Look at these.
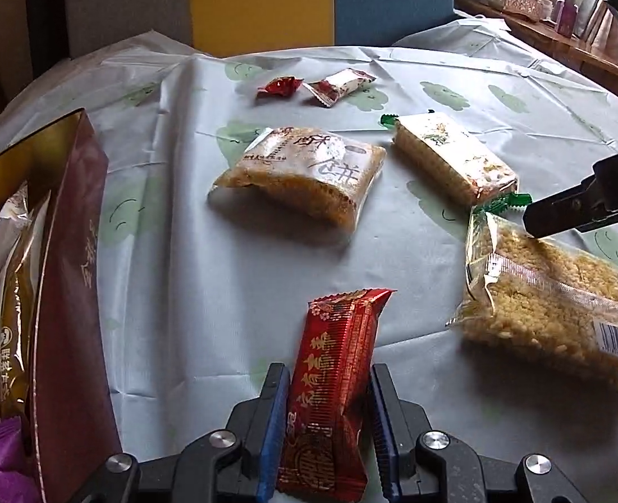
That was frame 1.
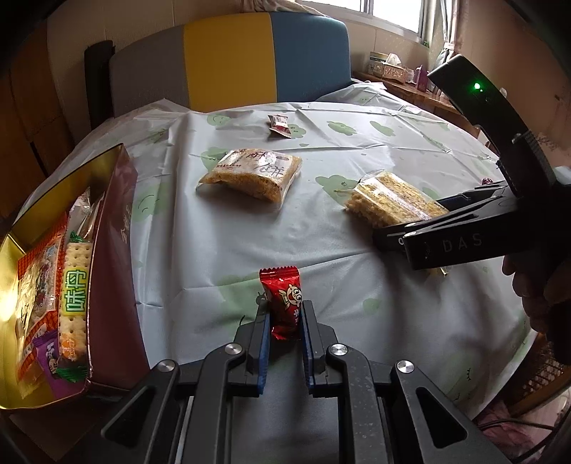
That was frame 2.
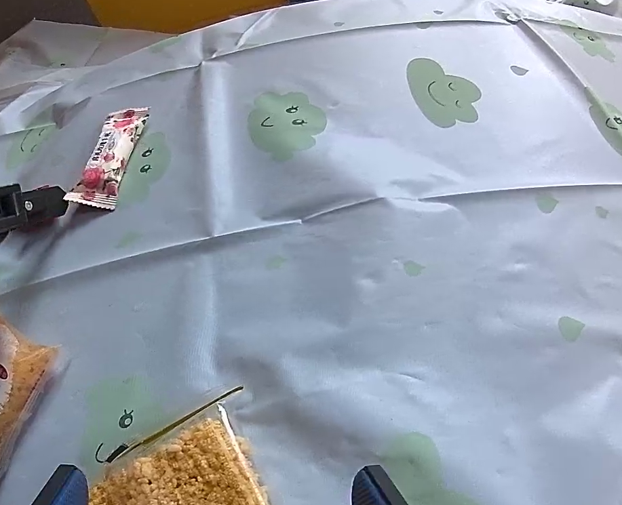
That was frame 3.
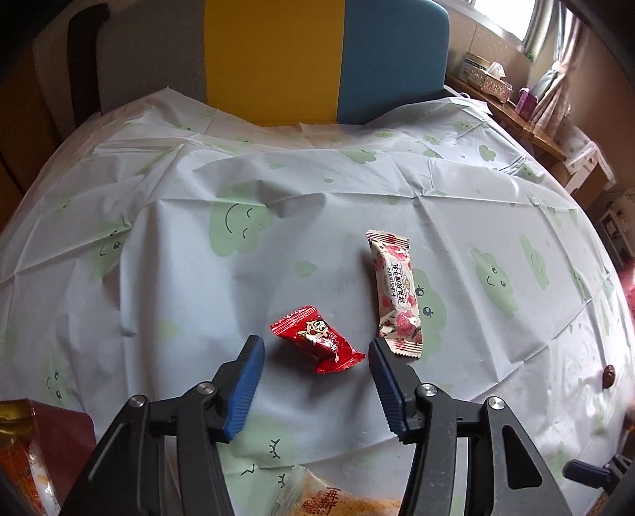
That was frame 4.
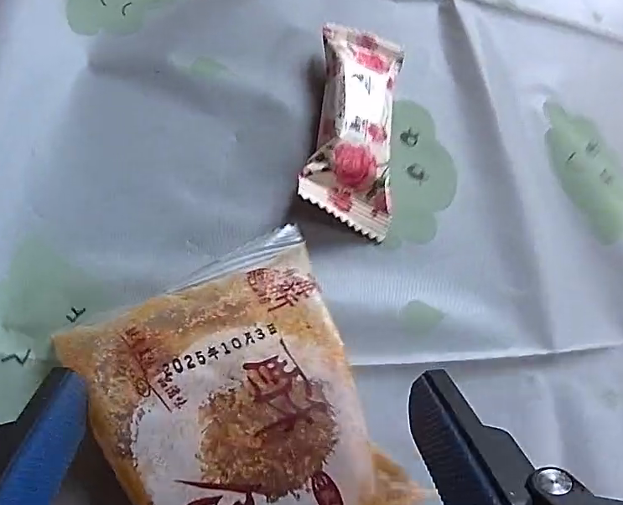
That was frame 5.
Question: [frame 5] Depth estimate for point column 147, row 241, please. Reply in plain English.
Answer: About 147 millimetres from the camera.

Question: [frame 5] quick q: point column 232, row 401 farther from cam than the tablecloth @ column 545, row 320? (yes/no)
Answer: No.

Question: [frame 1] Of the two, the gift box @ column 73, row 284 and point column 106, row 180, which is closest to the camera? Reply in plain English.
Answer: The closer one is the gift box @ column 73, row 284.

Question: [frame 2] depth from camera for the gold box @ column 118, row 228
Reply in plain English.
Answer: About 131 millimetres from the camera.

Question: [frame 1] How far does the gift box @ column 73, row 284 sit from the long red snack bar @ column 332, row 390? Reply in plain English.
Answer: Approximately 113 millimetres.

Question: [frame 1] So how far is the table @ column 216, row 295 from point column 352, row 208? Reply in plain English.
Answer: It comes to 75 millimetres.

